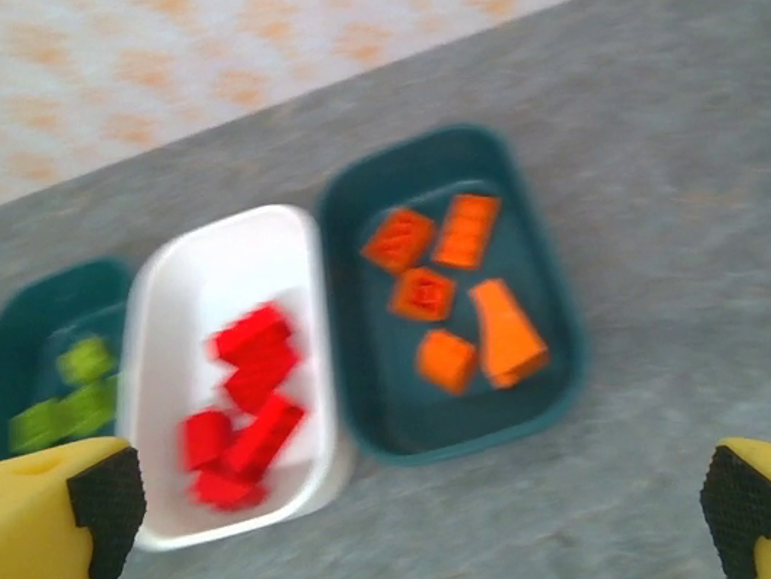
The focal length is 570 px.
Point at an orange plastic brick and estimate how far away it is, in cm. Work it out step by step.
Location: (512, 353)
Edge pixels: (472, 289), (526, 376)
Span in the image = √((526 − 472)² + (376 − 289)²) = 102 px
True span ≈ 7.1 cm
Depth = focal length × true span ÷ span in the image = 570 × 7.1 ÷ 102 = 39.7 cm
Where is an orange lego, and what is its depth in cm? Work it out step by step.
Location: (445, 356)
Edge pixels: (419, 347), (472, 373)
Span in the image = √((472 − 419)² + (373 − 347)²) = 59 px
True span ≈ 4.2 cm
Depth = focal length × true span ÷ span in the image = 570 × 4.2 ÷ 59 = 40.6 cm
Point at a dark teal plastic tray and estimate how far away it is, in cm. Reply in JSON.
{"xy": [402, 419], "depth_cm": 41.5}
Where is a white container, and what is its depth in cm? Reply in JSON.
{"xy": [257, 255], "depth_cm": 51.8}
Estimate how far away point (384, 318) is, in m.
0.460
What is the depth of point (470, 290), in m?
0.447
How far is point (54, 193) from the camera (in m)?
0.688
